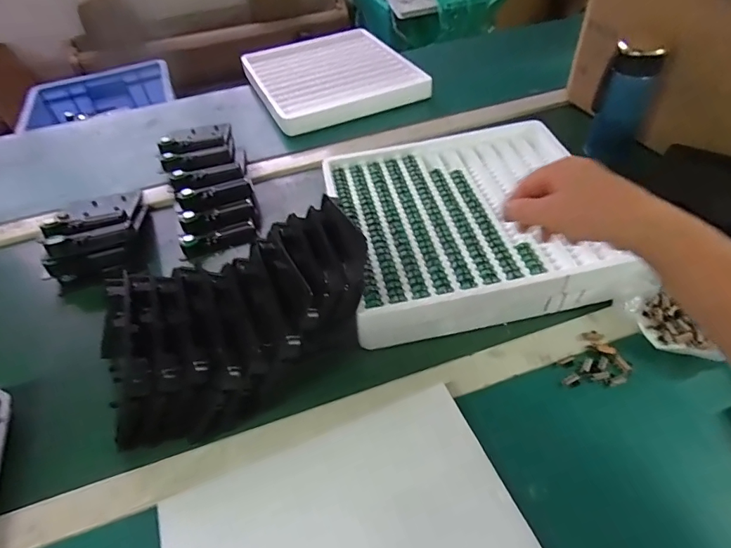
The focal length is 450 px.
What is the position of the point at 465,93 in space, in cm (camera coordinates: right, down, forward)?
(19.0, -34.4, 84.5)

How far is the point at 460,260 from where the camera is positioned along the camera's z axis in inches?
19.21

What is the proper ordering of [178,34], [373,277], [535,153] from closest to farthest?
[373,277], [535,153], [178,34]

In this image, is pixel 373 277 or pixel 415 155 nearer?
pixel 373 277

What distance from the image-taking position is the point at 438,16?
5.435ft

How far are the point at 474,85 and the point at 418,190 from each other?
388mm

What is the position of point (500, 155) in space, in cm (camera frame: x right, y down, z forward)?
(18.9, -16.6, 62.5)

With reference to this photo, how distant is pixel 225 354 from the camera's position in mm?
392

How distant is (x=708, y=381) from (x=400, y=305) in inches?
11.52

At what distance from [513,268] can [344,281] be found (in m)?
0.186

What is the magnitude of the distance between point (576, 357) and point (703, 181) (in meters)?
0.276

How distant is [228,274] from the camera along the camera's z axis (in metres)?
0.450

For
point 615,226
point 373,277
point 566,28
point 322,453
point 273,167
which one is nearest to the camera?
point 615,226

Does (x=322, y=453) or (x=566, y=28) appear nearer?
(x=322, y=453)

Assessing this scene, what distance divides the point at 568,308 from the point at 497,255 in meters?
0.097

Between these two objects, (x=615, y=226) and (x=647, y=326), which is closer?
(x=615, y=226)

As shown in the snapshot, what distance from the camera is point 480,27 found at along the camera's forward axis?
175.0 centimetres

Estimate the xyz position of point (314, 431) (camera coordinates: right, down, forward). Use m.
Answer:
(-0.050, 0.154, 0.434)

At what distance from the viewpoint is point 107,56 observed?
175.5 centimetres

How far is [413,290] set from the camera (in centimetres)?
46.5

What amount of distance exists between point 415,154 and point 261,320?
348mm

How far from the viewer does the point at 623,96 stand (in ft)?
1.968

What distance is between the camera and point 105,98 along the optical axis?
1.311 meters
